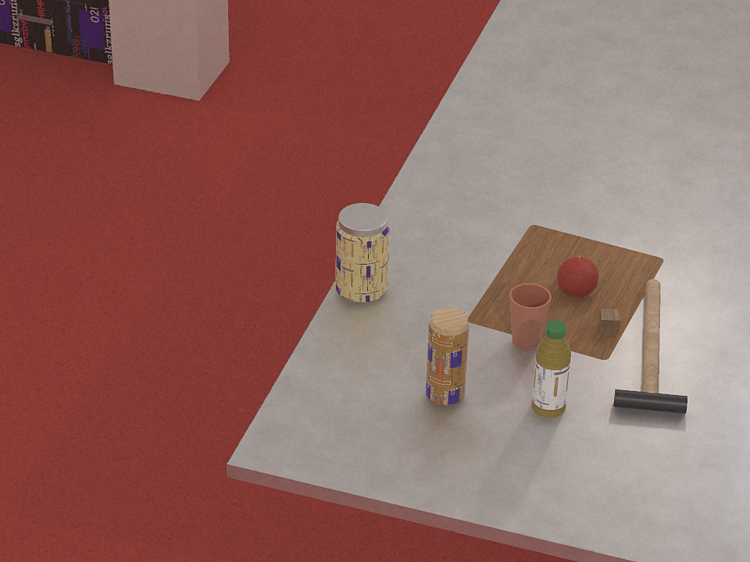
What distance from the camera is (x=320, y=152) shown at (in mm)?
5019

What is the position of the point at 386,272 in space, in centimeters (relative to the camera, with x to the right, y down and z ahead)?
(1.8, -1.5, 331.3)

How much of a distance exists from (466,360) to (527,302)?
20.4cm

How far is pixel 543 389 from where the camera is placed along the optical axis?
307.2 centimetres

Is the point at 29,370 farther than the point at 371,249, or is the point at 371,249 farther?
the point at 29,370

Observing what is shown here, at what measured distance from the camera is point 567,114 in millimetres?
3813

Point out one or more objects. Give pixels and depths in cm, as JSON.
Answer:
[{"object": "bottle", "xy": [551, 371], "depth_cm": 304.8}, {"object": "hammer", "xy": [651, 364], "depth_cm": 317.0}]

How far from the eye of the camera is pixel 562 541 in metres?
2.881

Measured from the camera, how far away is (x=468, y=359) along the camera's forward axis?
126.41 inches

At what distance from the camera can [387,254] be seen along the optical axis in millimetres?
3299

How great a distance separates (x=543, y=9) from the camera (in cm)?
413.9

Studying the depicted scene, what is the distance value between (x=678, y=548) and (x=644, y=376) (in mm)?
362

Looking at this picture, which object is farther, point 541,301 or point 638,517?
point 541,301

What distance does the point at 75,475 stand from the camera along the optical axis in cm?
404.3

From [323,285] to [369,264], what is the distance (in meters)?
1.306

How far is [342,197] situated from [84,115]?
2.437 feet

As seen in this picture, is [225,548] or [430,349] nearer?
[430,349]

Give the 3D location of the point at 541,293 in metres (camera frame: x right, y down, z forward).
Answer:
(0.264, 0.019, 3.221)
